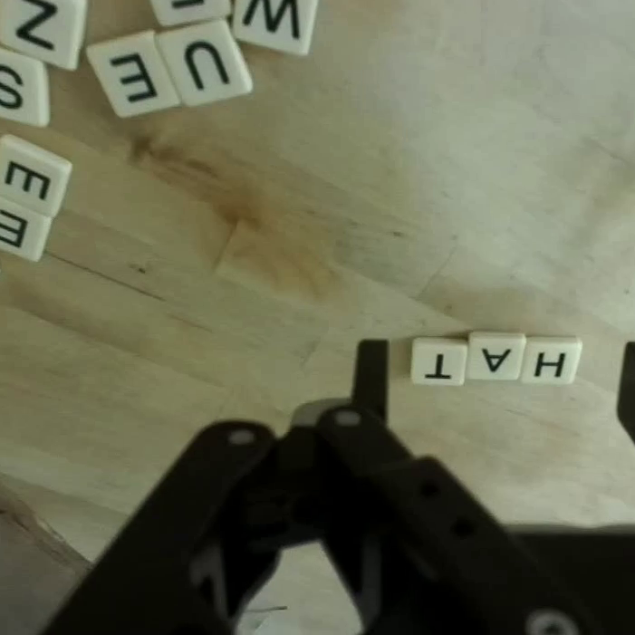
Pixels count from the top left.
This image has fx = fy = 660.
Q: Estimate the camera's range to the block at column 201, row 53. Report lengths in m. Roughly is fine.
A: 0.17 m
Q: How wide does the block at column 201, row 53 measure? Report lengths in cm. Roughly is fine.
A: 2 cm
